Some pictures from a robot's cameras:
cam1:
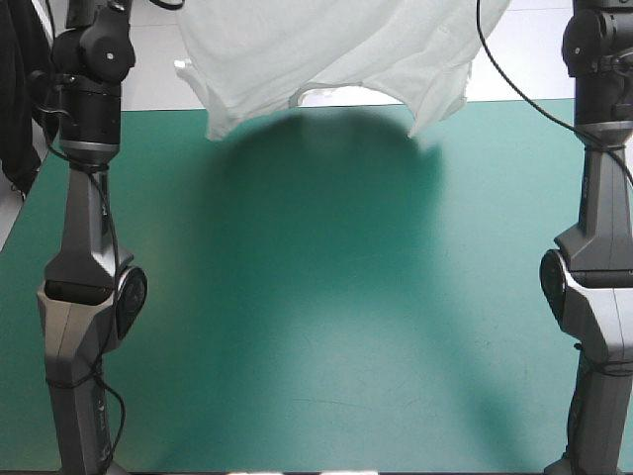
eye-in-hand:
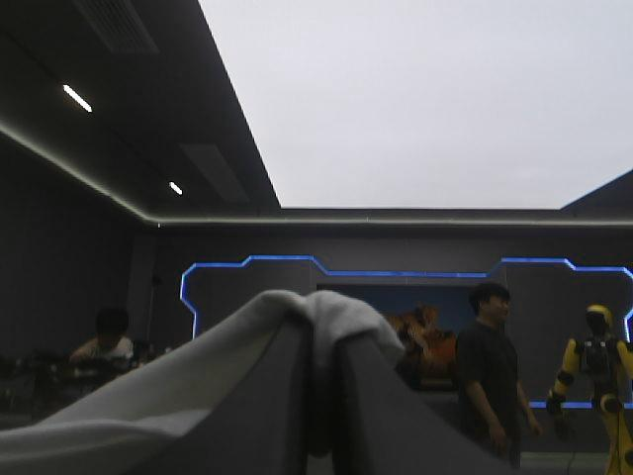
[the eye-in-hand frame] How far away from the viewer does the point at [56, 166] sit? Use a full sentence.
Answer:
The scene depth at the point at [56, 166] is 3.86 meters.
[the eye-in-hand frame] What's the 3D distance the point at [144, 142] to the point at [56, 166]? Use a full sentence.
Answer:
The distance from the point at [144, 142] to the point at [56, 166] is 0.80 meters.
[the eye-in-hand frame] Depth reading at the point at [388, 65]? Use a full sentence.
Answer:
The distance between the lens and the point at [388, 65] is 2.32 meters.
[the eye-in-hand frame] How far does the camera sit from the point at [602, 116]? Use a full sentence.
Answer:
Measured from the camera, the point at [602, 116] is 2.64 meters away.
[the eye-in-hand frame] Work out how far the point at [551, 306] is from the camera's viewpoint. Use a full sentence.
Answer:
The point at [551, 306] has a depth from the camera of 4.29 meters.
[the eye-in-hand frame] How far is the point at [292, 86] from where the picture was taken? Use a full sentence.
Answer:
The range from the camera to the point at [292, 86] is 2.53 meters.
